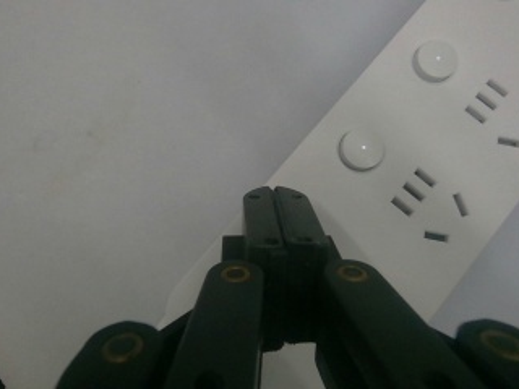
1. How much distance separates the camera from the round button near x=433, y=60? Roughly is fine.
Somewhere near 12 cm.
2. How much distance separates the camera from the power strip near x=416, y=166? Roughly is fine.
Somewhere near 12 cm.
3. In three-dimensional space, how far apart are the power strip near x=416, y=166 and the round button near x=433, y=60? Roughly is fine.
roughly 4 cm
